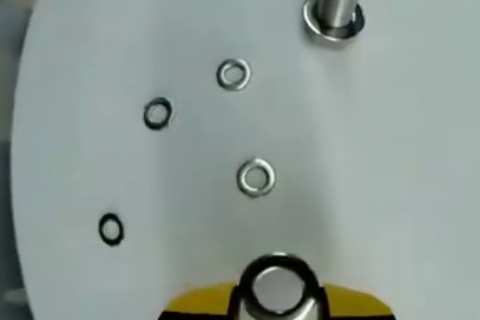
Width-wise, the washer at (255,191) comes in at 1.9 centimeters.
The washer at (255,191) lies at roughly 15.0 centimeters from the camera.
